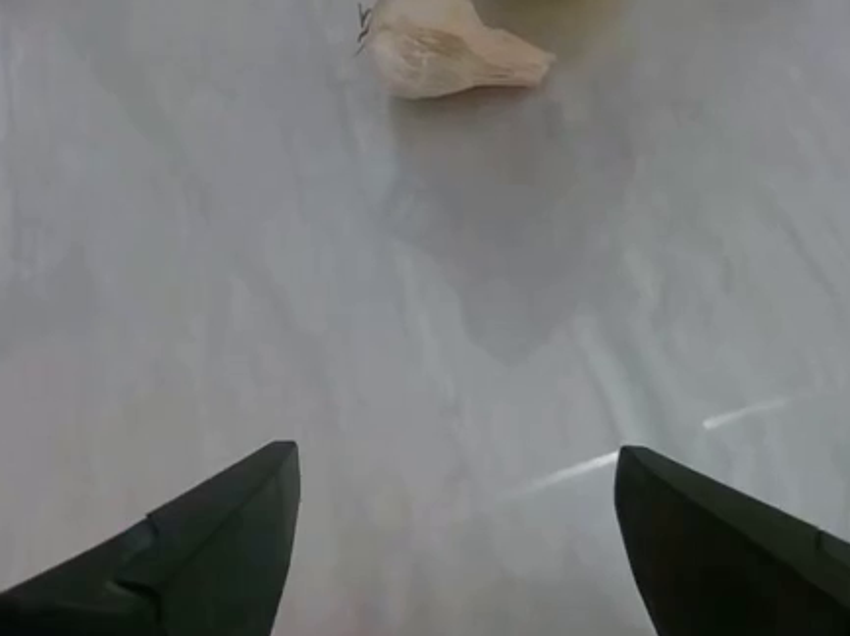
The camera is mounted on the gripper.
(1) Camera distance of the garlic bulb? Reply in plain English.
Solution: From where the picture was taken, the garlic bulb is about 21 centimetres away.
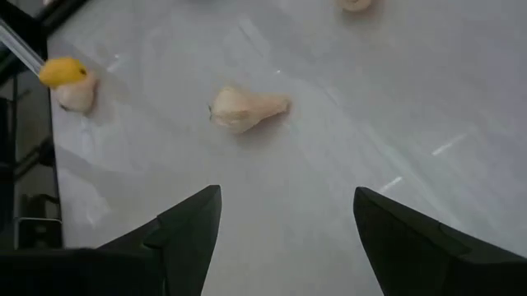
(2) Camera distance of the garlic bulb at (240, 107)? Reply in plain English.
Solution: From where the picture was taken, the garlic bulb at (240, 107) is about 22 centimetres away.
